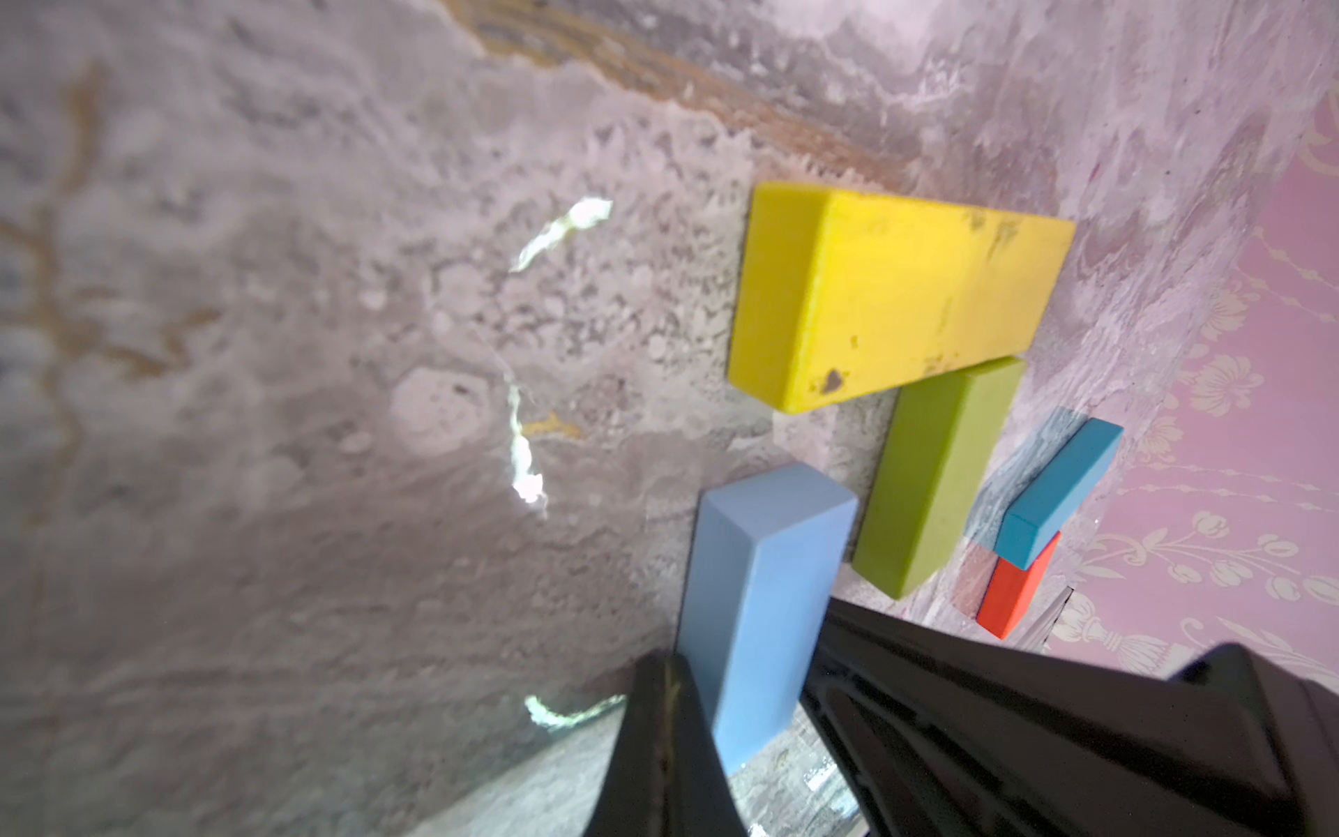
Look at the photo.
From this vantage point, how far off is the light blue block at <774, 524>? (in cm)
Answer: Roughly 7.9 cm
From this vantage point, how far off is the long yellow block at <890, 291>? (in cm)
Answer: Roughly 7.1 cm
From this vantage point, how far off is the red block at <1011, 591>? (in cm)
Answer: Roughly 24.9 cm
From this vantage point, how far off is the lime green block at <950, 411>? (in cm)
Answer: Roughly 10.6 cm
